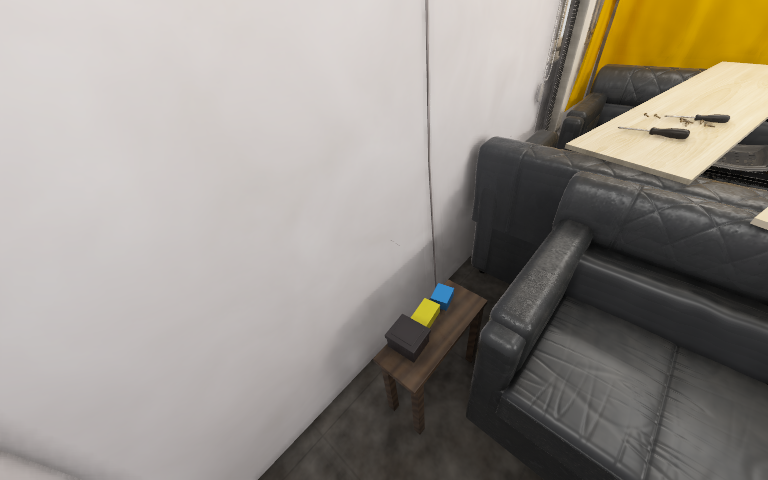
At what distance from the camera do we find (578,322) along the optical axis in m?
0.955

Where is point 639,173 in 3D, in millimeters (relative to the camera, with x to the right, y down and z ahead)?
(819, -213, 982)

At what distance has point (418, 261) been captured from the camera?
1.343 metres

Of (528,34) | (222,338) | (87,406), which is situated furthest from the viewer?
(528,34)

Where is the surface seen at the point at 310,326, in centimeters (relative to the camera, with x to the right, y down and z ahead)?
(-23.1, 27.2, 96.3)

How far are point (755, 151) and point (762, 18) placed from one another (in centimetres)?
72.5

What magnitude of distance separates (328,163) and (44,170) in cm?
48.7

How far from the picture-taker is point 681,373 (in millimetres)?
813

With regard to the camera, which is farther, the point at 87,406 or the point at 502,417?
the point at 502,417

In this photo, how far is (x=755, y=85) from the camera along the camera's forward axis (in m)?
1.409

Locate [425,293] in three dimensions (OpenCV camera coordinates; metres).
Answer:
(0.208, 0.268, 1.535)

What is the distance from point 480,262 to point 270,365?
112.3 centimetres

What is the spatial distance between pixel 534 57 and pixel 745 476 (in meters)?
1.553

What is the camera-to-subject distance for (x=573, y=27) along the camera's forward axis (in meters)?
1.475

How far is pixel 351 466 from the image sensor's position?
1075mm

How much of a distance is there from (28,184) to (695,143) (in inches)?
66.67

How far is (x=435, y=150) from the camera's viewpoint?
3.628 ft

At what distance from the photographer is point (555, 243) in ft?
3.135

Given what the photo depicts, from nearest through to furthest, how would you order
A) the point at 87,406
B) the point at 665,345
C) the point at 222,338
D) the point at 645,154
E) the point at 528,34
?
the point at 87,406 < the point at 222,338 < the point at 665,345 < the point at 645,154 < the point at 528,34

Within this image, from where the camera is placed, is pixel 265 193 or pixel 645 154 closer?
pixel 265 193

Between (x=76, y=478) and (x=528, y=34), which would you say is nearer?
(x=76, y=478)

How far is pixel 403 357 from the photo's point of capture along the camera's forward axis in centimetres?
94.9

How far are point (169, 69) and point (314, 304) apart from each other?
2.180 feet
